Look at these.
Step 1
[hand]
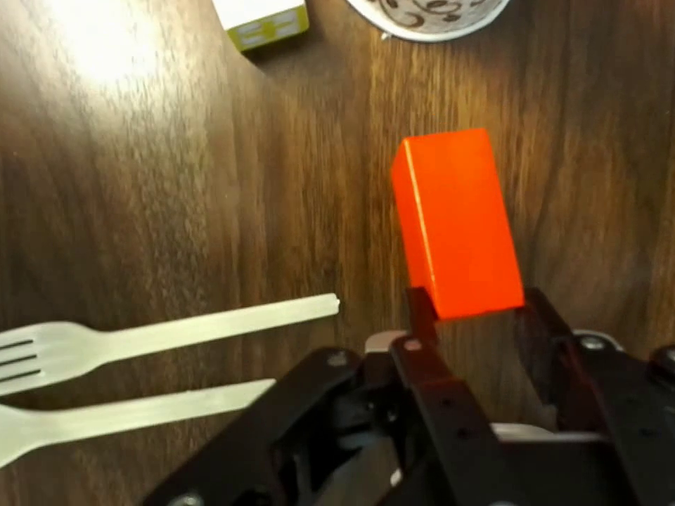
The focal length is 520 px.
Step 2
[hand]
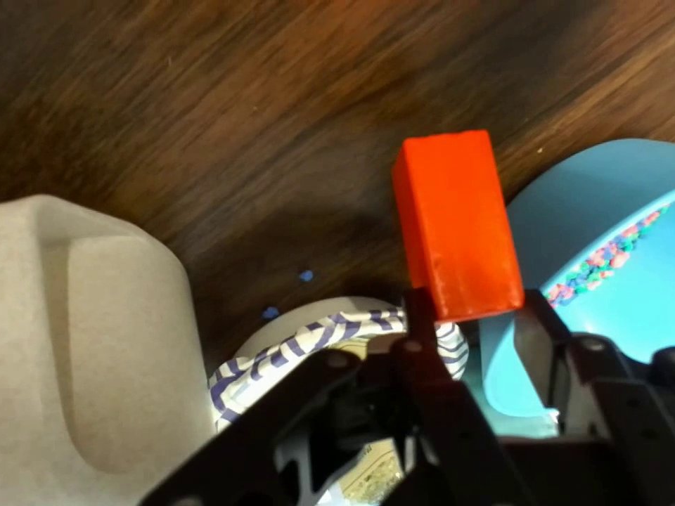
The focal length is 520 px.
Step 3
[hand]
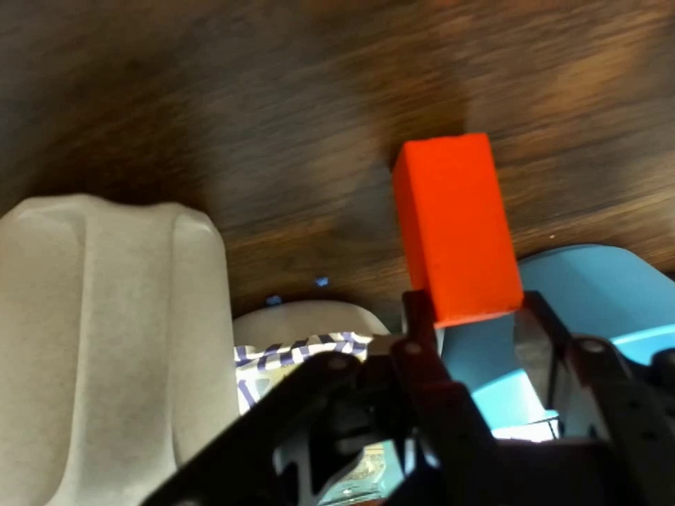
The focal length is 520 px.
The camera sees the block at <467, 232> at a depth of 15.8 centimetres.
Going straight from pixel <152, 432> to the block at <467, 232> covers 10.3 centimetres.
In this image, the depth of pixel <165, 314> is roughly 13.8 centimetres.
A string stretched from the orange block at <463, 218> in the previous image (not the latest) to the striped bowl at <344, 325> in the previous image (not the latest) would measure 7.5 centimetres.
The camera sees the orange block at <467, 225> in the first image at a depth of 15.8 centimetres.
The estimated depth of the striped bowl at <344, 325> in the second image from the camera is 21.3 centimetres.
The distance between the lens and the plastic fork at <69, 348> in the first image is 21.7 centimetres.
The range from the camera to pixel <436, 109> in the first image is 21.1 centimetres.
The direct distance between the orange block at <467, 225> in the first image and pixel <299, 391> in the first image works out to 7.9 centimetres.
